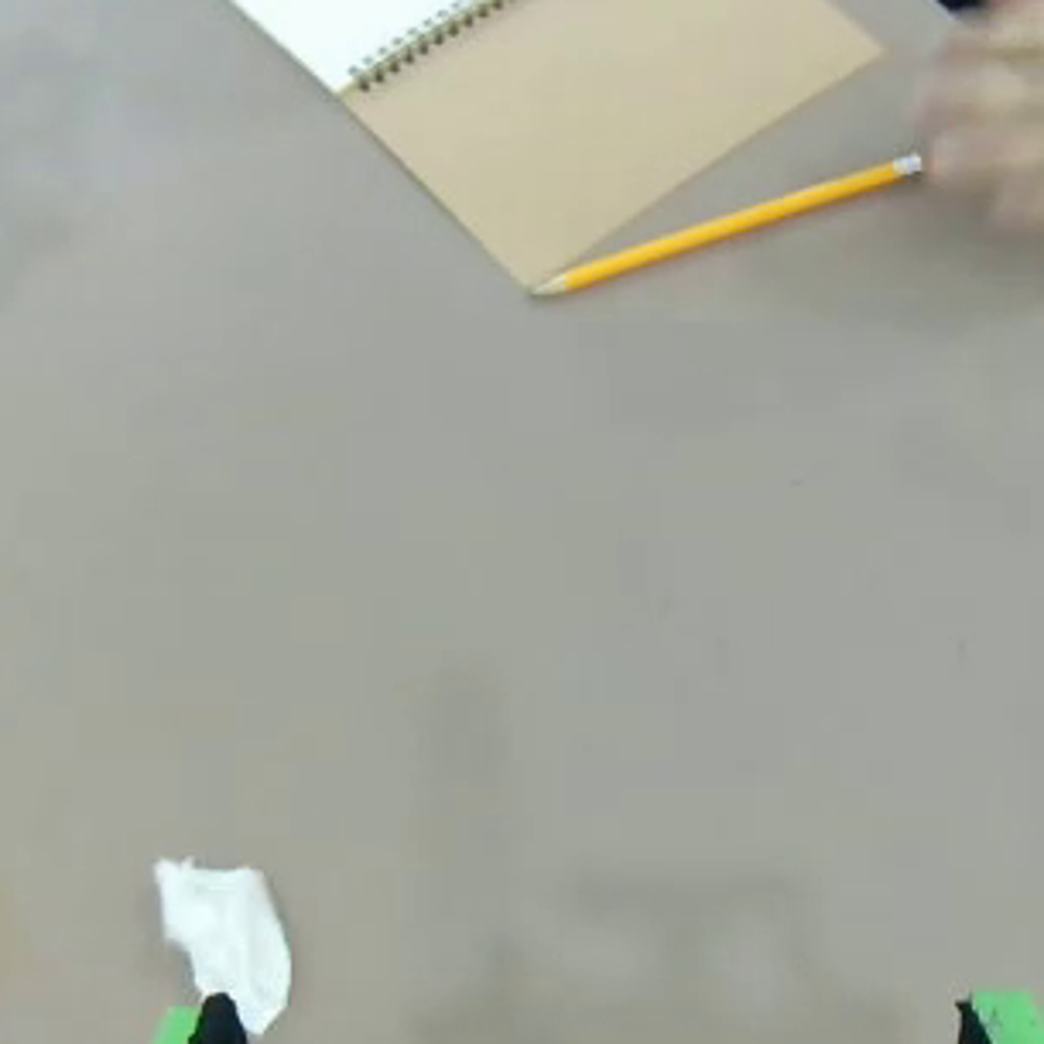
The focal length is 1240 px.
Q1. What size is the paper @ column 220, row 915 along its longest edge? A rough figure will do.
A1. The actual length of the paper @ column 220, row 915 is close to 0.06 m.

